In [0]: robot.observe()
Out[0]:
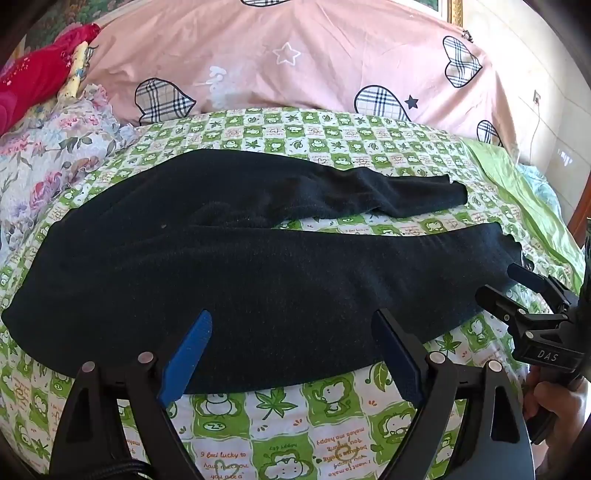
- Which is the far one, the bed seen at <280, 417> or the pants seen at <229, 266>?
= pants
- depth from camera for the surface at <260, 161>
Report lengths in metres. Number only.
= 0.299
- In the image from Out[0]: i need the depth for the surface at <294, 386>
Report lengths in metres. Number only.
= 0.139
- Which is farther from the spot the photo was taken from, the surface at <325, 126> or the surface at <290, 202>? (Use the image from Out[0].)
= surface at <325, 126>
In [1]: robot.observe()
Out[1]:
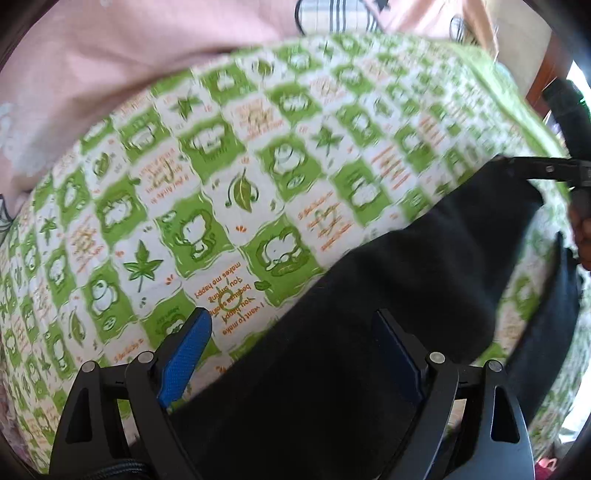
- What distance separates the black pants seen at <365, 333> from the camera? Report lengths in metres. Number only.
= 0.121
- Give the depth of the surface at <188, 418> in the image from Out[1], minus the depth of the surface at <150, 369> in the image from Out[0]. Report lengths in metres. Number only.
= 0.043
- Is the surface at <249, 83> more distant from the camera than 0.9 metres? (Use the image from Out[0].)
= No
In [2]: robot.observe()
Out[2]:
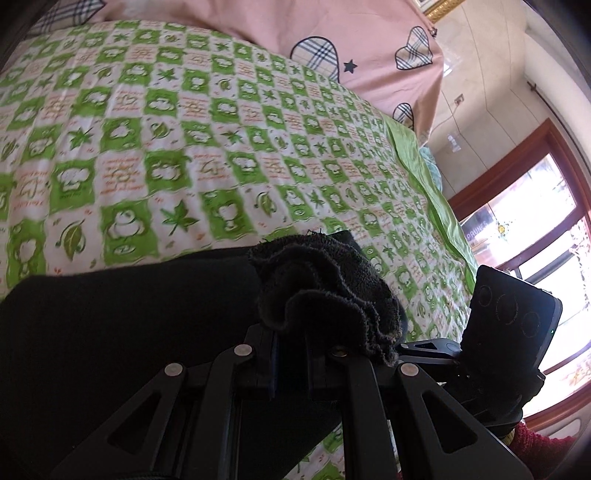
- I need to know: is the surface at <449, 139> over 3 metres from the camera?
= No
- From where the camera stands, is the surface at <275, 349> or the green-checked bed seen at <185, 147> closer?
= surface at <275, 349>
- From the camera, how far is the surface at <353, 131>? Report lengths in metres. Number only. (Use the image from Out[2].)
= 0.415
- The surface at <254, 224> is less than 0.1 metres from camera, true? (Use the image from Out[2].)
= No
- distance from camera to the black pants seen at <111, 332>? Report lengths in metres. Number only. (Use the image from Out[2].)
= 0.080
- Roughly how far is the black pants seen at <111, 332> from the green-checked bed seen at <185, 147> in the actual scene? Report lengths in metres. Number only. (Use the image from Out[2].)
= 0.160
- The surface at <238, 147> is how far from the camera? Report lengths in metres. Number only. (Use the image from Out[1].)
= 0.147
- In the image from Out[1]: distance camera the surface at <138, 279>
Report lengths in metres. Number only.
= 0.120
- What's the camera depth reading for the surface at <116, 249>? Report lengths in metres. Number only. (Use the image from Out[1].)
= 0.120
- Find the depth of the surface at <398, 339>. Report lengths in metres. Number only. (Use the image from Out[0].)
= 0.081
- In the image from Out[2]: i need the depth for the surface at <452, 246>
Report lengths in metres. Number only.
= 0.460
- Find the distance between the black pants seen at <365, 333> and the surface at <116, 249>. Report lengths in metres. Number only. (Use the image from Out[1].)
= 0.168
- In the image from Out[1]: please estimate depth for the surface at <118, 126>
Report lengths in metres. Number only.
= 0.129
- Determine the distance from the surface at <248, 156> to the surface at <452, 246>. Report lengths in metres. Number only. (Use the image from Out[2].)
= 0.513
